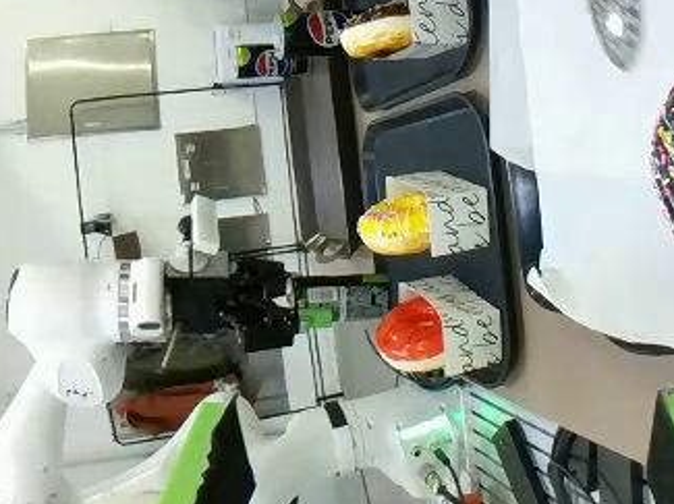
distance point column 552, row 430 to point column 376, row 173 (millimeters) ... 379
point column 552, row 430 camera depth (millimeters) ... 866
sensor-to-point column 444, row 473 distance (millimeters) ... 1131
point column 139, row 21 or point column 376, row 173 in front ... point column 376, row 173
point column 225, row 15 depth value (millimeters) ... 2766
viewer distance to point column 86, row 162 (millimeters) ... 2664
